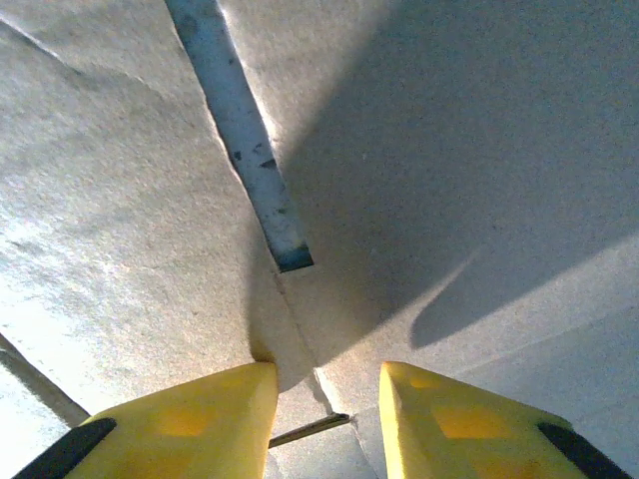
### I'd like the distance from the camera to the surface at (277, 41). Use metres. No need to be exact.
0.06 metres

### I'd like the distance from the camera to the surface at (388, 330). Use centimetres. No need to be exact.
9 centimetres

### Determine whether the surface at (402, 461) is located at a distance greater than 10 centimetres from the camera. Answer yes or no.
no

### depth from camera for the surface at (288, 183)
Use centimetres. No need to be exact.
7 centimetres

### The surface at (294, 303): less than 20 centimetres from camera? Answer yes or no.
yes

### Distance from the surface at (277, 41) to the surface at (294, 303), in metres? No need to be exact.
0.05 metres

